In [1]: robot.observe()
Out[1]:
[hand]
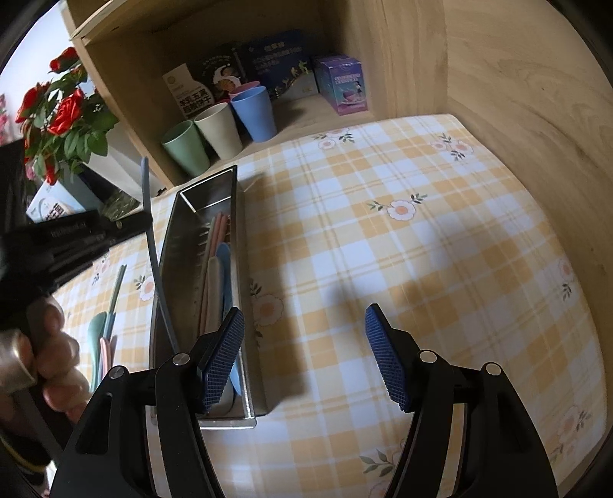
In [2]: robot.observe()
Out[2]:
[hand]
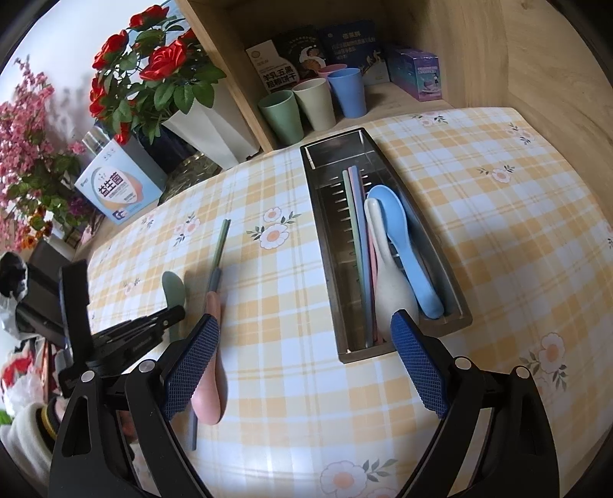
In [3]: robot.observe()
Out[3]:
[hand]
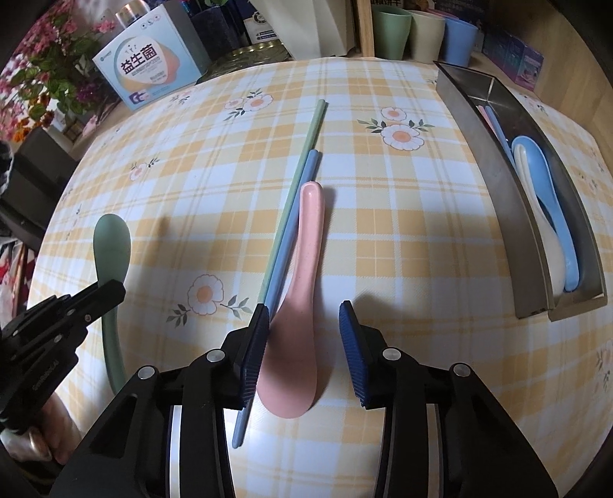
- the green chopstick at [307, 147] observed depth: 0.189 metres
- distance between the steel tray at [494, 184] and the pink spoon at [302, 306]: 0.170 metres
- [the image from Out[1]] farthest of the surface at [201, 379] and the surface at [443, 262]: The surface at [443, 262]
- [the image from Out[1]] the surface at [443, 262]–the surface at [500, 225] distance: 0.094 metres
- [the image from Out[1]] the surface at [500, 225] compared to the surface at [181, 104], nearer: The surface at [500, 225]
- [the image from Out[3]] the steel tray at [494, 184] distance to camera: 0.132 metres
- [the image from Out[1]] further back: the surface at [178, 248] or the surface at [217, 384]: The surface at [178, 248]
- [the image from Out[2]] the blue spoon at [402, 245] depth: 0.198 metres
